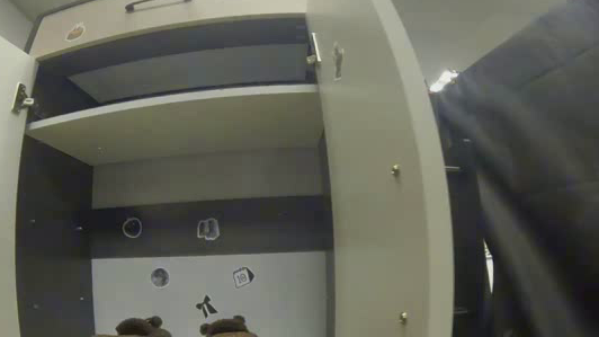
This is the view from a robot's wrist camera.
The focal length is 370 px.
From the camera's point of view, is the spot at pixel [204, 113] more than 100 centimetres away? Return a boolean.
False
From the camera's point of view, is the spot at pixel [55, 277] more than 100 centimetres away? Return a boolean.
False
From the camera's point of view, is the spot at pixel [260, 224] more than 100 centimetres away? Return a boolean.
False
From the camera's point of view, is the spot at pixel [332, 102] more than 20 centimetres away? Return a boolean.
True
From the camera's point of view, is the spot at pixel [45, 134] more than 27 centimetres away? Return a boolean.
True
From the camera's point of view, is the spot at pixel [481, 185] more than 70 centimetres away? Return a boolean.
True
